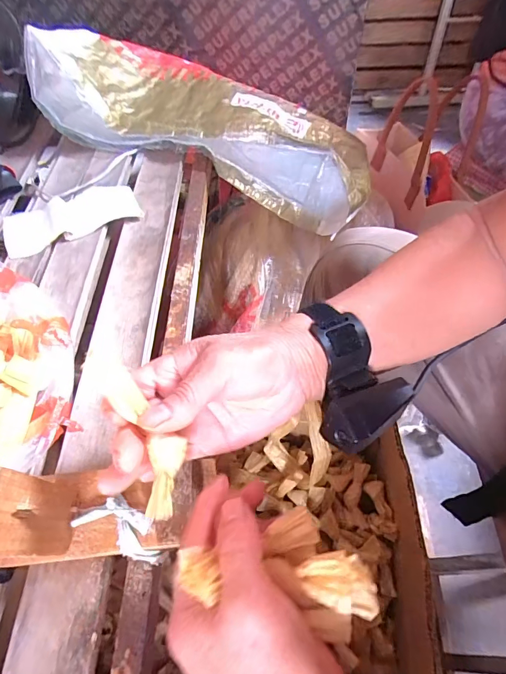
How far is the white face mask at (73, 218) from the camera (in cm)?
48.9
